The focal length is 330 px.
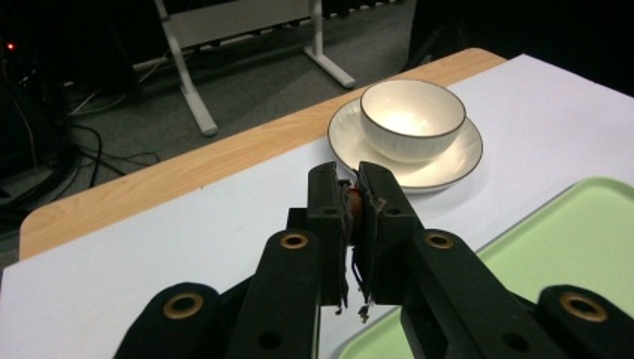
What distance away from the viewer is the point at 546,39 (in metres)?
1.122

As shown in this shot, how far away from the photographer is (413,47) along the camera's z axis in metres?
1.623

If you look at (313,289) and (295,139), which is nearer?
(313,289)

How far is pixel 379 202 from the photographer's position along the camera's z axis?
0.085 metres

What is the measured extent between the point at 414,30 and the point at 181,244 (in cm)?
164.3

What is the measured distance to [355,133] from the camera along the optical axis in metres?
0.426

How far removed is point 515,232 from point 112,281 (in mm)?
386

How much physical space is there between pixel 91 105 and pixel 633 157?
201.1cm

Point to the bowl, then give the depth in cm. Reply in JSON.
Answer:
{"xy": [411, 118], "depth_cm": 40.3}

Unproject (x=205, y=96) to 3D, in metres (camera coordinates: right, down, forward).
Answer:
(-0.575, -0.430, 1.670)

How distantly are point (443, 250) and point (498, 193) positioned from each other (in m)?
0.341

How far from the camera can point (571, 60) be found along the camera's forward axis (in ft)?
3.490

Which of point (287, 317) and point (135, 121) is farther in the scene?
point (135, 121)

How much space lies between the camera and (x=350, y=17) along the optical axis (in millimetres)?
2323

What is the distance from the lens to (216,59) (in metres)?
1.933

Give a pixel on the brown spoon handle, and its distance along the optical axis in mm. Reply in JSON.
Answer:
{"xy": [356, 204], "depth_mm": 97}

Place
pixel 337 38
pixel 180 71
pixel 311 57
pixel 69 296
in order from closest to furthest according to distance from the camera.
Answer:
1. pixel 69 296
2. pixel 180 71
3. pixel 311 57
4. pixel 337 38

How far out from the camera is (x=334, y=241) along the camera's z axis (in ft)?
0.264

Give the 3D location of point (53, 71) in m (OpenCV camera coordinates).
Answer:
(-1.299, -0.535, 1.583)
